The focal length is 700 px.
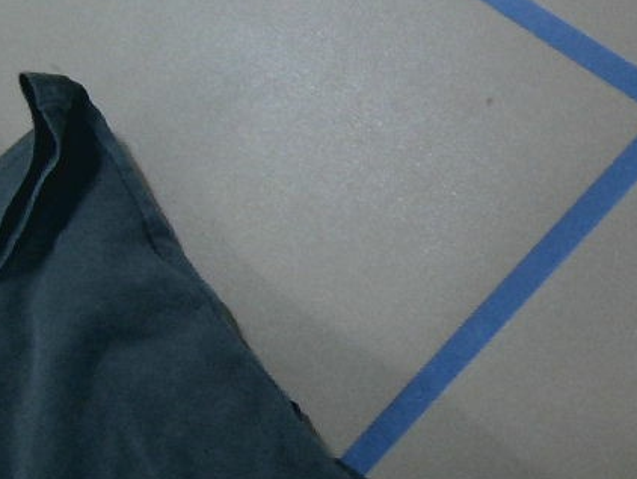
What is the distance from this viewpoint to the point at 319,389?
231 mm

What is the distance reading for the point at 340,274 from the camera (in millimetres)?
242

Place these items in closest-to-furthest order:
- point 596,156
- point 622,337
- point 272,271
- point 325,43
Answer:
point 622,337 < point 596,156 < point 272,271 < point 325,43

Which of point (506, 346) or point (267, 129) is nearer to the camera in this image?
point (506, 346)

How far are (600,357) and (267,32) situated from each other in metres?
0.178

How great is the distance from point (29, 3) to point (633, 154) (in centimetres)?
27.3

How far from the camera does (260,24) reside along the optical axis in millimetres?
288

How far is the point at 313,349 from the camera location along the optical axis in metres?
0.237

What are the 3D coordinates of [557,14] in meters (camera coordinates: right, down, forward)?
(0.085, -0.080, 0.247)

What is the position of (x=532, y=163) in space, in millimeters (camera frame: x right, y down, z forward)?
(72, -25, 232)

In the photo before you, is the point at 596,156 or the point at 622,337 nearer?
the point at 622,337

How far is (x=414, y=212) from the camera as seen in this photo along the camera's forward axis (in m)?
0.241

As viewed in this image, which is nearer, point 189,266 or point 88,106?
point 189,266

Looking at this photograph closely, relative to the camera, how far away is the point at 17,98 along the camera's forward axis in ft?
1.048

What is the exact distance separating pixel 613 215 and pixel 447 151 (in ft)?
0.196

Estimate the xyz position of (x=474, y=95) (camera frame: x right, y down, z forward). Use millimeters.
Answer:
(55, -51, 247)

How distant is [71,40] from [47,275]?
11.3cm

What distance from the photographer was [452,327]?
0.223 m

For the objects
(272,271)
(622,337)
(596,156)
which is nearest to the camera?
(622,337)

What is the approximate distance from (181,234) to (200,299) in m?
0.036

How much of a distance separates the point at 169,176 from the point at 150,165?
0.011m

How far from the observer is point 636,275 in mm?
210

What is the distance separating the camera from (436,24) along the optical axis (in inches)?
10.30
